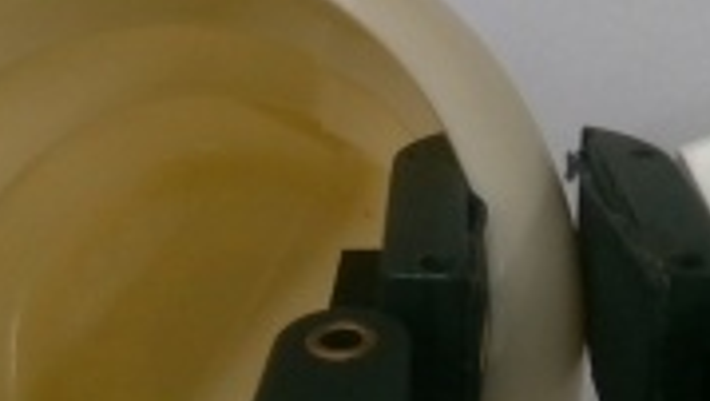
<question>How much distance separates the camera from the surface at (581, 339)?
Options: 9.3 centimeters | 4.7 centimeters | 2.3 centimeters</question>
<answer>9.3 centimeters</answer>
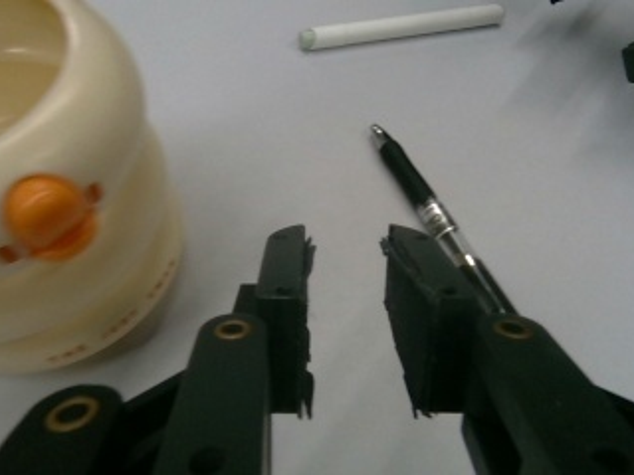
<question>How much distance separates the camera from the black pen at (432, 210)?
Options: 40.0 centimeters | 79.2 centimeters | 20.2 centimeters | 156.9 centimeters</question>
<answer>20.2 centimeters</answer>
